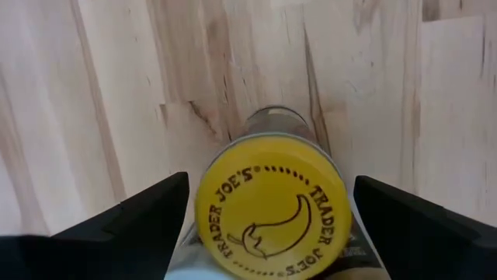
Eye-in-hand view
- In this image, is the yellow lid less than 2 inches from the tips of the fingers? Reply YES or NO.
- YES.
